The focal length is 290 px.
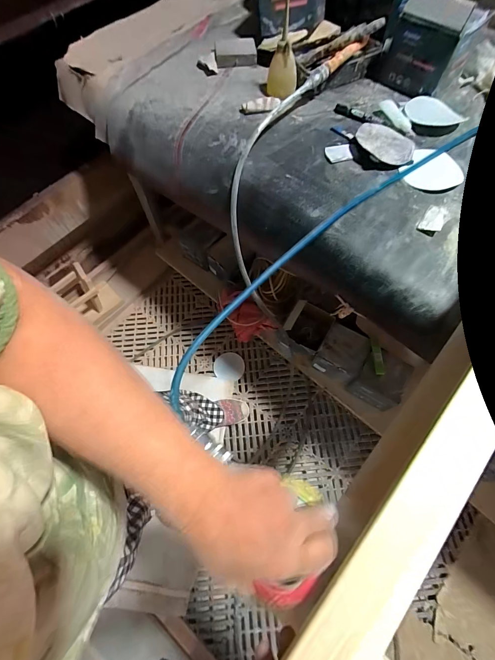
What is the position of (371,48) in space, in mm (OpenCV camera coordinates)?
(263, -599, 636)

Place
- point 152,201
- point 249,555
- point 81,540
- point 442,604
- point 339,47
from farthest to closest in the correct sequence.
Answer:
1. point 152,201
2. point 442,604
3. point 339,47
4. point 81,540
5. point 249,555

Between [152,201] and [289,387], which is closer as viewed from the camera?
[289,387]

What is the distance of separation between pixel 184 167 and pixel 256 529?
65.7cm

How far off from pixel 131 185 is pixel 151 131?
55.3 centimetres

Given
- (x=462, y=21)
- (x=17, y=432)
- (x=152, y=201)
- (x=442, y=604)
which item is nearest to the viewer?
(x=17, y=432)

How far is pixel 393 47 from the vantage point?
615mm

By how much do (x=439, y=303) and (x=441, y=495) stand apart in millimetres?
316

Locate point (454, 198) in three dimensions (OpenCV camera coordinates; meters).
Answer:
(0.372, -0.236, 0.535)

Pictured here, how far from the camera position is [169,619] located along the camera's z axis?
824mm

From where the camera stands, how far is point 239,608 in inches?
32.99

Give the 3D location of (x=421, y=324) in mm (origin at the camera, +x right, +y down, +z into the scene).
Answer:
(276, -8, 470)

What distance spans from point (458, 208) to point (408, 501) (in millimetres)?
520

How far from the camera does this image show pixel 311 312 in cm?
97.4

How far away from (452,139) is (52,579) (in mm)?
860

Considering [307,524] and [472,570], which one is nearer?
[307,524]

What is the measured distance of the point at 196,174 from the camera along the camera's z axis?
62.1cm

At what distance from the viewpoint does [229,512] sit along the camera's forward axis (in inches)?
8.52

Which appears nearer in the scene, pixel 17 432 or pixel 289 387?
pixel 17 432

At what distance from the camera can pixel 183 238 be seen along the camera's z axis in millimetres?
1152

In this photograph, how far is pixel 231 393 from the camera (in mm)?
1092

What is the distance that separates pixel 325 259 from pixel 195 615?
1.030 m

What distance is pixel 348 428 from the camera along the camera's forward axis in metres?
1.021
